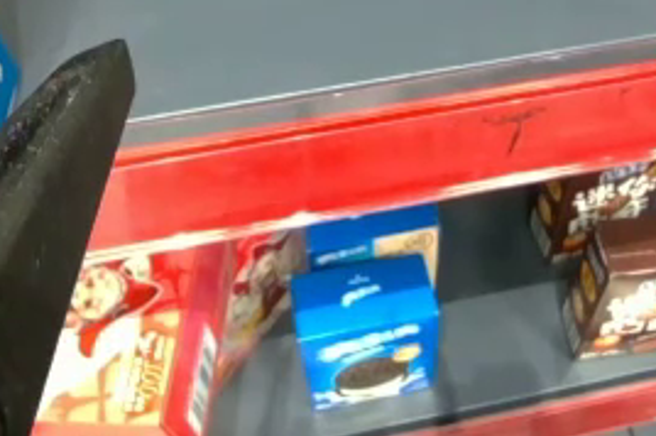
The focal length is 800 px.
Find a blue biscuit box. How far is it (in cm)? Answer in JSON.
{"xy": [365, 309], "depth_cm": 54.2}
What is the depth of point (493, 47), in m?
0.308
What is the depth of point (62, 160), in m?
0.104
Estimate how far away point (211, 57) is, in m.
0.306
